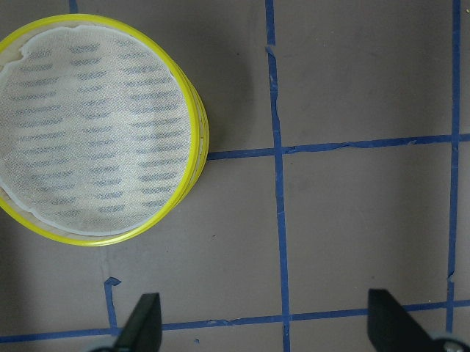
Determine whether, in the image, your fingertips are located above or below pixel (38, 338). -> above
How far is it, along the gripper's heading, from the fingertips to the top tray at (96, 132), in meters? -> ~0.202 meters
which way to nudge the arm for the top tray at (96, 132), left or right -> left
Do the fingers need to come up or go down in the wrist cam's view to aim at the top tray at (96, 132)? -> up
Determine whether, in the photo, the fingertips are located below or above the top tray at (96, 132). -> below
